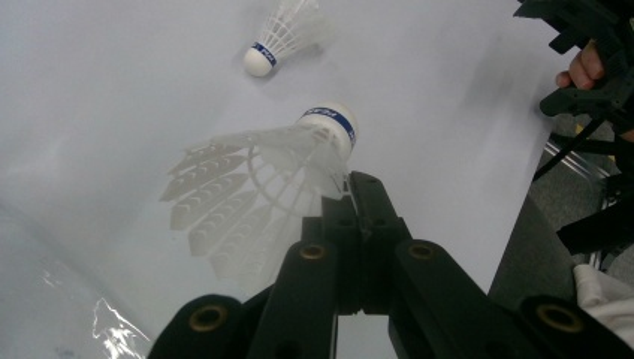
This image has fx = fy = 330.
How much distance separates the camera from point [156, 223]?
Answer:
Roughly 24.8cm.
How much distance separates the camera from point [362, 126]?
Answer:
Roughly 31.9cm.
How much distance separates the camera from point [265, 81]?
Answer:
Roughly 30.6cm.
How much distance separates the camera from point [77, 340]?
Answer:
Roughly 21.5cm.
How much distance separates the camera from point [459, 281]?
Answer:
Roughly 6.1cm.
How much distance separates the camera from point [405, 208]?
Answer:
Roughly 30.5cm.
